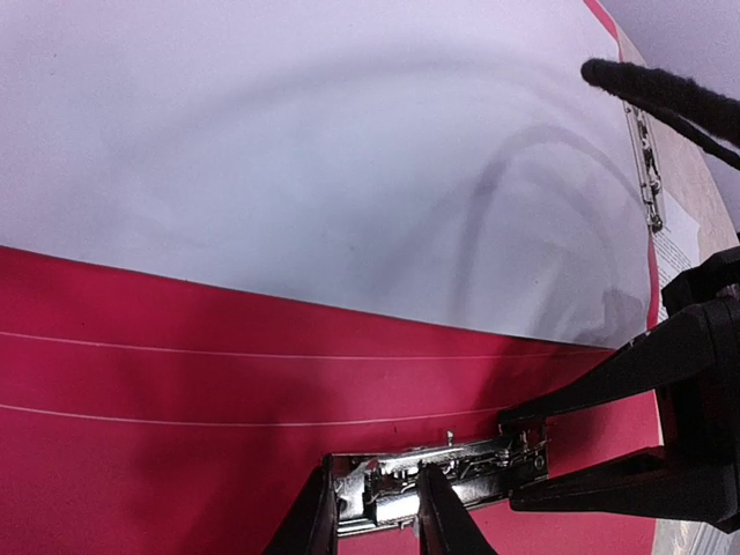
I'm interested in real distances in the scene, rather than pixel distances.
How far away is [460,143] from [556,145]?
0.244 ft

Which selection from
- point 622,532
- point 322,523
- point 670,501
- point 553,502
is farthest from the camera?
point 622,532

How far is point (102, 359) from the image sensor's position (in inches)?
3.21

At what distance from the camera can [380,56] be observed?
0.153m

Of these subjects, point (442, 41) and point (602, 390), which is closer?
point (602, 390)

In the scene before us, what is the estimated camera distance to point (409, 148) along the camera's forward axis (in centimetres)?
14.8

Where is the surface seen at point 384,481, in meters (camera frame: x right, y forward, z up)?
(0.004, 0.104, -0.056)

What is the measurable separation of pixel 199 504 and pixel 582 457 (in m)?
0.160

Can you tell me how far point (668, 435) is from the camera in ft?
0.404

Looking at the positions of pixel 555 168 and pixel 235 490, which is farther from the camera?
pixel 555 168

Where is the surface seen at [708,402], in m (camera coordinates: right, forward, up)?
(0.112, 0.099, -0.041)

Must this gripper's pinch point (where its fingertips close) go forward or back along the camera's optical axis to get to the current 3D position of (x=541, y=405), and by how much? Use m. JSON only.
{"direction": "forward", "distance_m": 0.029}

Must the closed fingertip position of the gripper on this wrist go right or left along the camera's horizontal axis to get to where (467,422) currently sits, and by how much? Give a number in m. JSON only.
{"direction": "right", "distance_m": 0.031}

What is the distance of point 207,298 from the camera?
0.325 ft

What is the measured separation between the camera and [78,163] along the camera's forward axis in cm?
9.3

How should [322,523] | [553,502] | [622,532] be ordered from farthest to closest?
[622,532], [553,502], [322,523]

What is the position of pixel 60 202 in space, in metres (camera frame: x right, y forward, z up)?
(-0.084, 0.087, 0.020)

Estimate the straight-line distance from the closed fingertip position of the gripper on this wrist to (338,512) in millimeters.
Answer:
19

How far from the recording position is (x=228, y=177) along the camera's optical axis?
0.370 feet

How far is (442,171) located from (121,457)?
0.465 ft

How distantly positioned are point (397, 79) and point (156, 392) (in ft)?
0.467

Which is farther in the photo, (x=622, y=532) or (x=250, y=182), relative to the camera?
(x=622, y=532)

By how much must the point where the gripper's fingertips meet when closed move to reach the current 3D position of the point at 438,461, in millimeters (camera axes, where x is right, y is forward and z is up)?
(19, 19, -4)

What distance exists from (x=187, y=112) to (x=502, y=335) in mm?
135

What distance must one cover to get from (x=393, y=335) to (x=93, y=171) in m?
0.102

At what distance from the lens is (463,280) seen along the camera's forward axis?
14.5 centimetres

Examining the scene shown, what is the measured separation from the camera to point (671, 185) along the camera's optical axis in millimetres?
295
